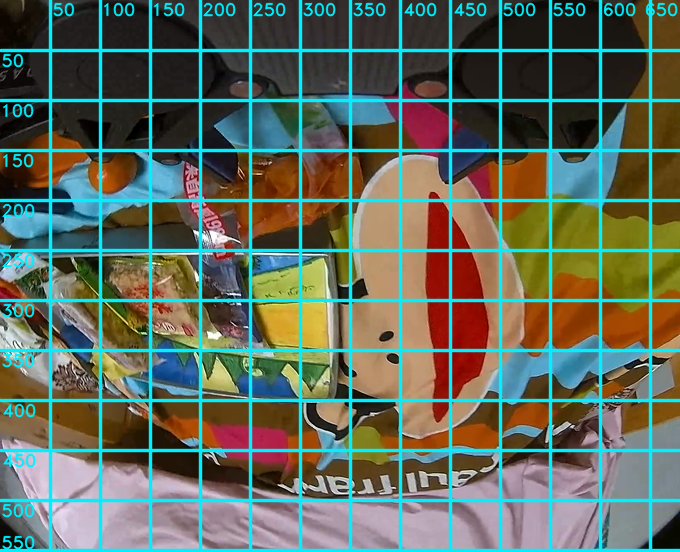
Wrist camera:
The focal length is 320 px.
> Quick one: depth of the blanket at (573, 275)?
It's roughly 16.9 centimetres from the lens.
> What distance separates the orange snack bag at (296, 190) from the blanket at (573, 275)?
My estimate is 18.5 centimetres.
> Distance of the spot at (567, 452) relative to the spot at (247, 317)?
66.2 centimetres or so.
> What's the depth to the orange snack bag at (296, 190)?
Looks like 11.8 centimetres.
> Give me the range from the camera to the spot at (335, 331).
25.4 centimetres from the camera.
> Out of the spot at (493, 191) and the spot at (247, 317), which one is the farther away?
The spot at (247, 317), by depth.
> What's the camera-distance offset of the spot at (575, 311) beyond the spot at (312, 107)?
6.7 centimetres.
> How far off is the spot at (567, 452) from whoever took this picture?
41.6 centimetres from the camera.
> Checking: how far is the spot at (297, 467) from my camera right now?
40.9 centimetres or so.
